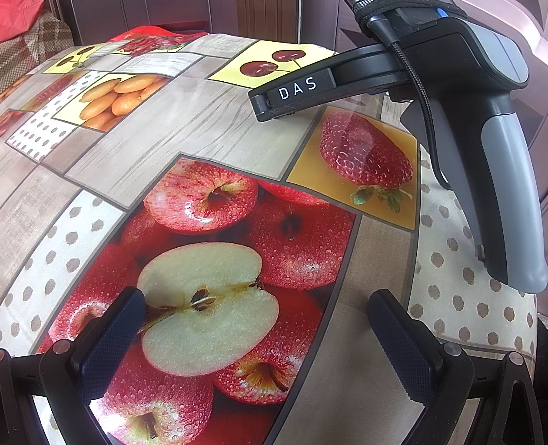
Tell me the distance from the viewpoint to pixel column 340, row 305.
[A] 23.5 cm [B] 48.8 cm [C] 11.3 cm
-> [C]
Please determine how far apart pixel column 144, row 174 and pixel column 219, row 89 are.
[A] 6.3 cm [B] 40.7 cm [C] 21.8 cm [D] 11.7 cm
-> [D]
Is the gap between the camera and pixel column 333, row 317 smaller than 20 cm?
[A] Yes [B] No
-> [A]
Which of pixel column 314, row 5 and pixel column 144, row 174 is at the front, depth-wise?
[A] pixel column 314, row 5 [B] pixel column 144, row 174
-> [B]
